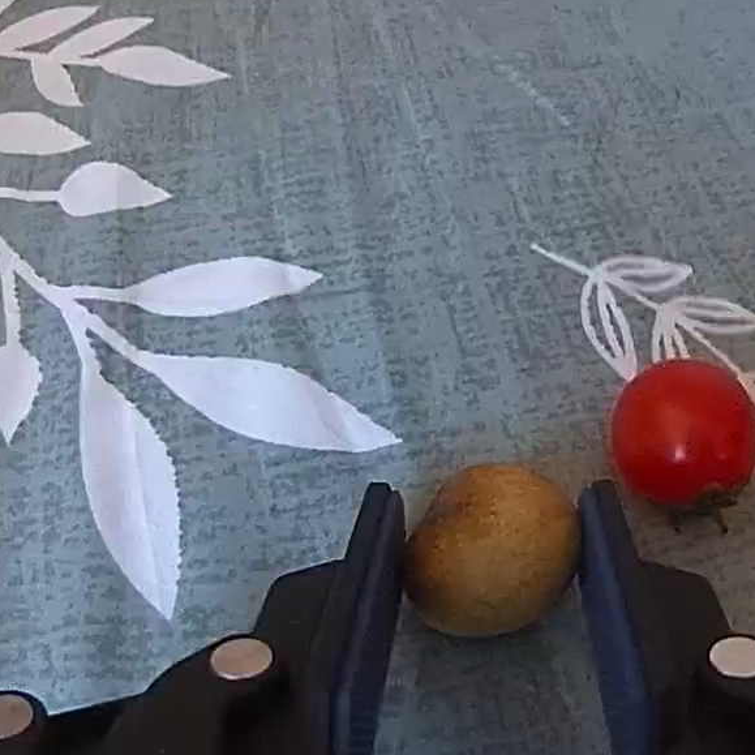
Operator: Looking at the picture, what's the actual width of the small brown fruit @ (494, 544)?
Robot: 2.3 centimetres
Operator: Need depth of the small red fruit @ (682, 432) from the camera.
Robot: 13.0 centimetres
